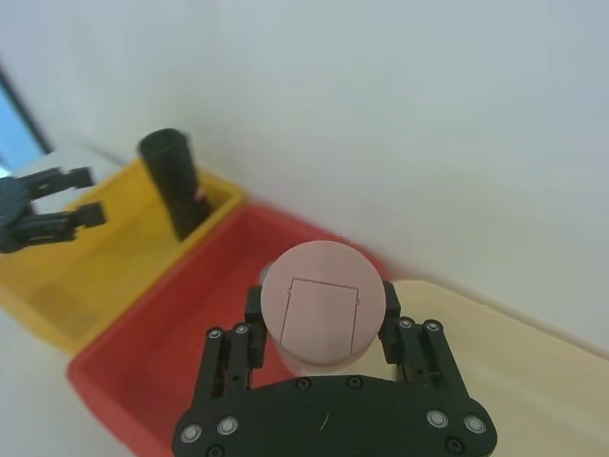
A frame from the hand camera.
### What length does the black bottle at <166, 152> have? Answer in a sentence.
I make the black bottle at <166, 152> about 11.0 cm.

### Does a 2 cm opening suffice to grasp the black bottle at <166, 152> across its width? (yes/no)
No

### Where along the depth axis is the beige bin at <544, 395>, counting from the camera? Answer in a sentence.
The camera is 32.2 cm from the beige bin at <544, 395>.

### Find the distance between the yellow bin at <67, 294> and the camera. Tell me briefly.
Around 43.9 cm.

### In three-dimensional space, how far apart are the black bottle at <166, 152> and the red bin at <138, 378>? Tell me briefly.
22.3 cm

